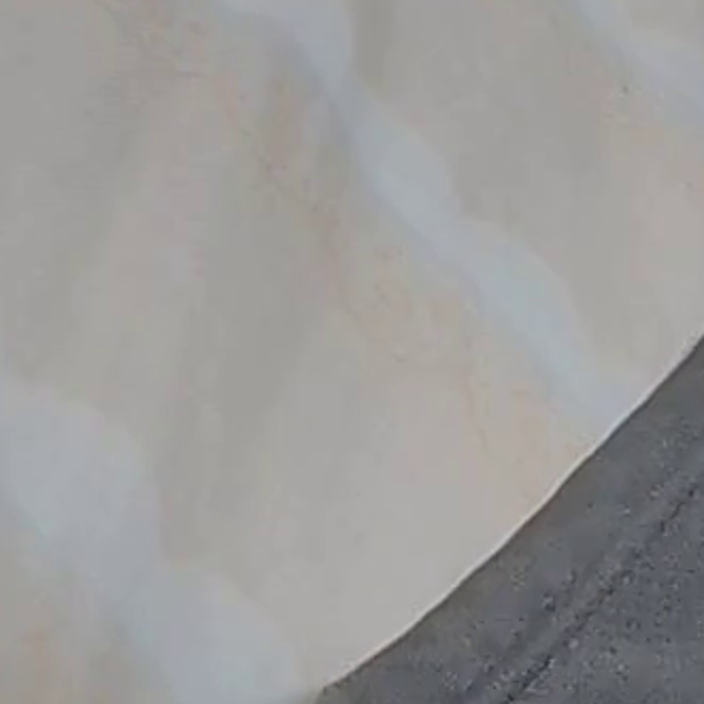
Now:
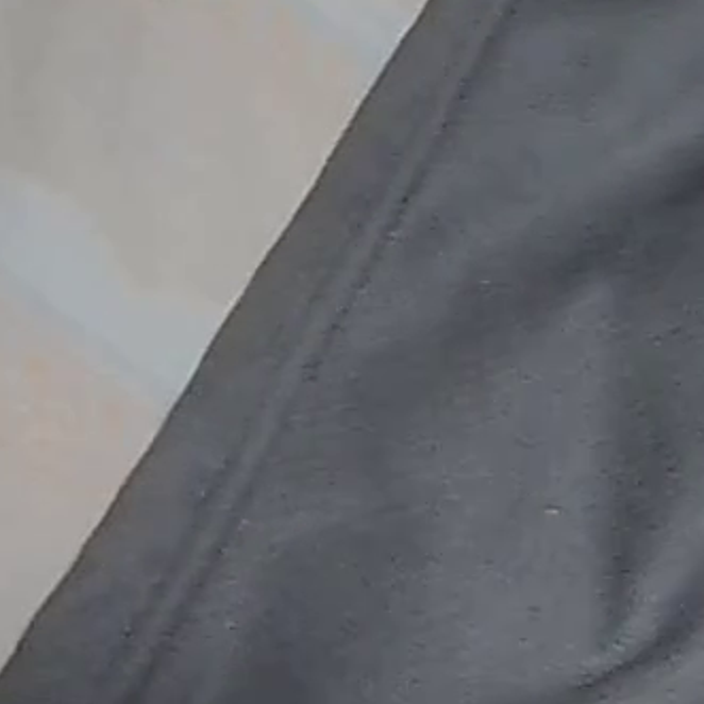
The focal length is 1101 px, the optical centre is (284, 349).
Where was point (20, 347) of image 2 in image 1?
out of view
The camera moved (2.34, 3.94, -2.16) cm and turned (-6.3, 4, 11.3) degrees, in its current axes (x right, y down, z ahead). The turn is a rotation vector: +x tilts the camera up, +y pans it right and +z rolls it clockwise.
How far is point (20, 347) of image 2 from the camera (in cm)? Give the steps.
Same point in image 1: out of view, so can't triangulate
Depth by eye ≈ 14.2 cm
